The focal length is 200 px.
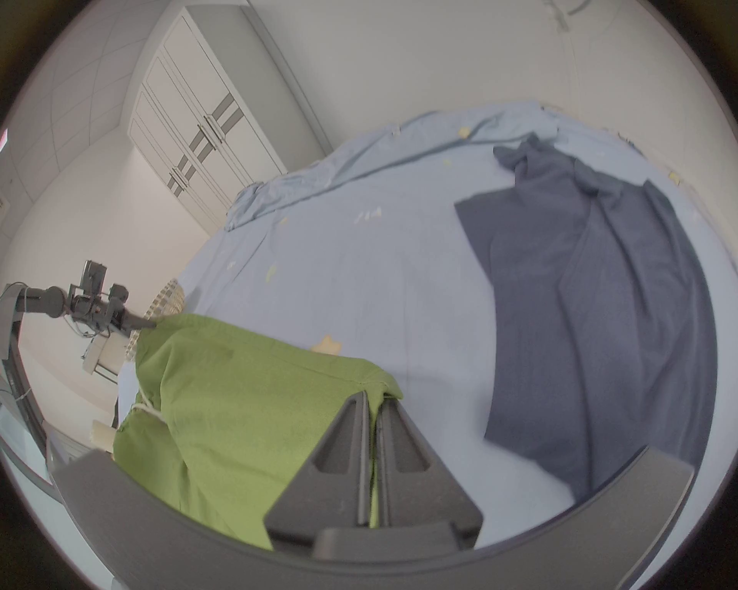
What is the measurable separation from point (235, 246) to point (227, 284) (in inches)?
9.92

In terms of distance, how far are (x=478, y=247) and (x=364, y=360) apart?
6.31 inches

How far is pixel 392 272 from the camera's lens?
219 mm

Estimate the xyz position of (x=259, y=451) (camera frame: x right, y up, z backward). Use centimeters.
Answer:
(-8.7, -12.4, -12.0)

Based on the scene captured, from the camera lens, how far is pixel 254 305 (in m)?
0.29

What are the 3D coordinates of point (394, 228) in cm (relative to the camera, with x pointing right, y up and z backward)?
(3.6, 9.4, -27.1)

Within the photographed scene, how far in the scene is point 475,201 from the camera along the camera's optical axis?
234 millimetres

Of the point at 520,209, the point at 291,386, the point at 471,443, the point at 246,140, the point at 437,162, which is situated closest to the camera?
the point at 471,443

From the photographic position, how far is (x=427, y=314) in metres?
0.17

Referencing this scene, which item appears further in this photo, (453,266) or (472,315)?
(453,266)

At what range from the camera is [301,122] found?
1113 millimetres

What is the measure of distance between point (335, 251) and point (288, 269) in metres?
0.09

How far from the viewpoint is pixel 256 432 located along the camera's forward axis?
13.1cm

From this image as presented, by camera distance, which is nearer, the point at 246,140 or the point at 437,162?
the point at 437,162

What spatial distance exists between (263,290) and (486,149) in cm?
54.6

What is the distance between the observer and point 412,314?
0.580 ft

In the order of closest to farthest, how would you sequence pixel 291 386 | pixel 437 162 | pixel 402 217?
pixel 291 386 → pixel 402 217 → pixel 437 162

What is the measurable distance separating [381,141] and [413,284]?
1.638ft

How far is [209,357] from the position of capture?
214 mm

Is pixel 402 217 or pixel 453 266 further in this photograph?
pixel 402 217

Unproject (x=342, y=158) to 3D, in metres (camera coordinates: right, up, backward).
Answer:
(-0.080, 0.414, -0.526)

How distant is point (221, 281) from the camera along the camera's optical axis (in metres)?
0.42

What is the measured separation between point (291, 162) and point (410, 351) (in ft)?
4.57
